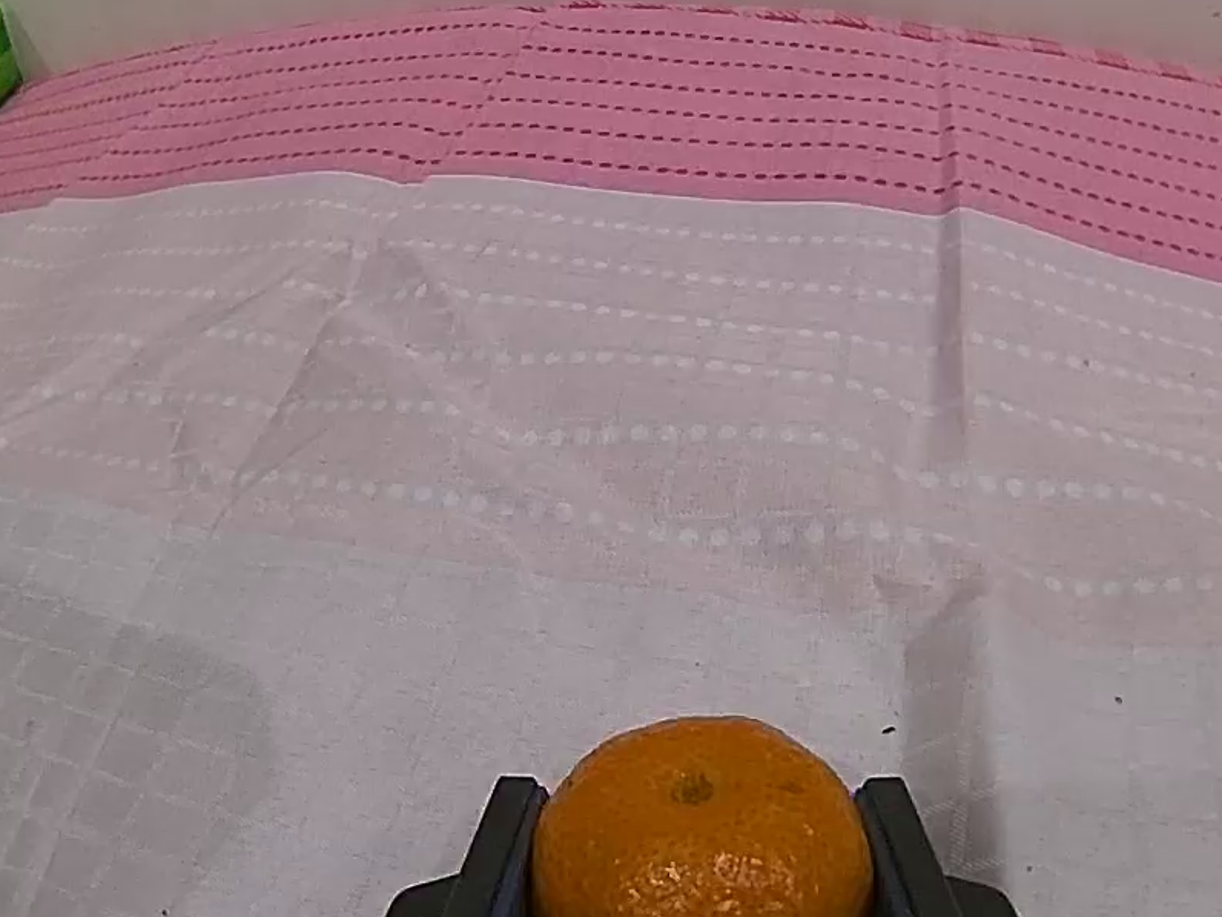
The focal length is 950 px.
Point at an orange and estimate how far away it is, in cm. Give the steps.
Position in the image: (697, 859)
Edge pixels: (535, 906), (865, 840)
Size in the image = √((865 − 535)² + (906 − 840)²) = 337 px
Actual size ≈ 3.5 cm
Distance = focal length × actual size ÷ size in the image = 950 × 3.5 ÷ 337 = 9.9 cm
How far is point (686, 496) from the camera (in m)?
0.164
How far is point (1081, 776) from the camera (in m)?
0.125
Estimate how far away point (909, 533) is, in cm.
15.8
